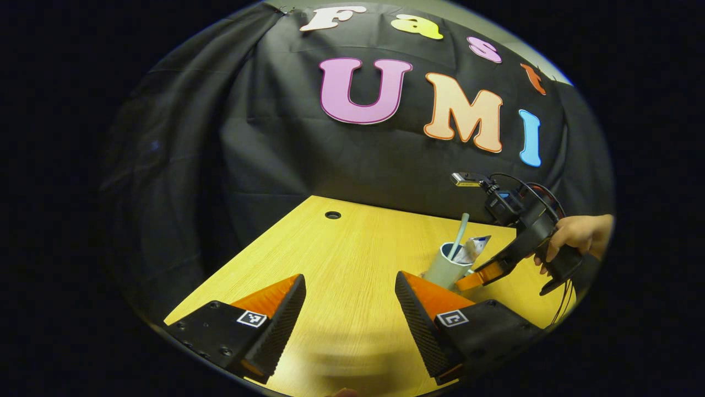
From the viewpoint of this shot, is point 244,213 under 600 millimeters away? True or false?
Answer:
false
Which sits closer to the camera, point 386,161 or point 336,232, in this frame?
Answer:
point 336,232
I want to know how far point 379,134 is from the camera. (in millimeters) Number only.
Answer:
563
